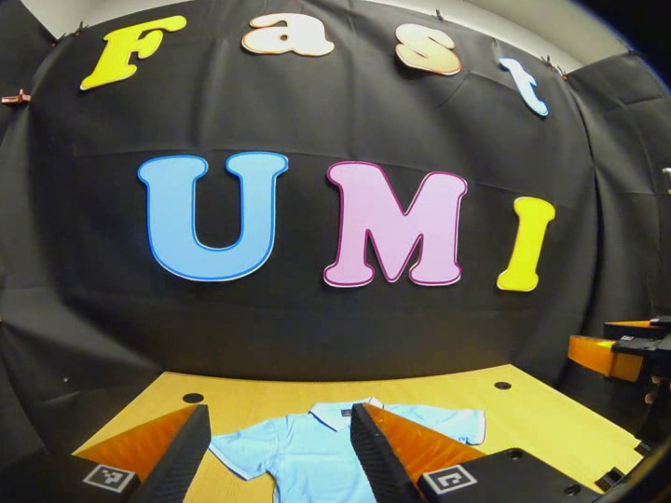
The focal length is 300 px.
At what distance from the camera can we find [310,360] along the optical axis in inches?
27.83

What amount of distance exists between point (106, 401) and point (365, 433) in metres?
0.856

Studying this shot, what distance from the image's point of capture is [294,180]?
623mm

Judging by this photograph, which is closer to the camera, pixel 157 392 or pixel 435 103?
pixel 157 392

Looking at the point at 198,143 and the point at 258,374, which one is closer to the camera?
the point at 198,143

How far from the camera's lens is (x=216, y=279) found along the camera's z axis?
2.022ft

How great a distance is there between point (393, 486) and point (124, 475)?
92 mm

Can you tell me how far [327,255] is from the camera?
2.153ft

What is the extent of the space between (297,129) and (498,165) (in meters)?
0.561

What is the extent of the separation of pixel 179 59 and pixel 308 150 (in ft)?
1.599

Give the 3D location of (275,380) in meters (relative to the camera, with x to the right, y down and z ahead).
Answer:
(-0.151, 0.392, 0.717)

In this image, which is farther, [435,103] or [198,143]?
[435,103]

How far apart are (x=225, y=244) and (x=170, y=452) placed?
1.864 ft

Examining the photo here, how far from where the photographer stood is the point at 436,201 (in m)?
0.686

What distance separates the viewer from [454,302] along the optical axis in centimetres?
73.4

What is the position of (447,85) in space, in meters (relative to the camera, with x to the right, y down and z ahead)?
(0.357, -0.559, 0.713)

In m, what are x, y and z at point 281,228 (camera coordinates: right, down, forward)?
(-0.113, -0.056, 0.630)

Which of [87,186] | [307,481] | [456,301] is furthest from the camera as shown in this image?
[456,301]

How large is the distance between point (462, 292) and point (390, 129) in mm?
497

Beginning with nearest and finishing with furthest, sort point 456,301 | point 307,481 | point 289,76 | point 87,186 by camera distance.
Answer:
point 307,481 → point 87,186 → point 289,76 → point 456,301

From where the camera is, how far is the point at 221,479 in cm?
31.3

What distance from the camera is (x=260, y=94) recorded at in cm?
60.9

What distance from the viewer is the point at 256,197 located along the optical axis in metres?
0.607
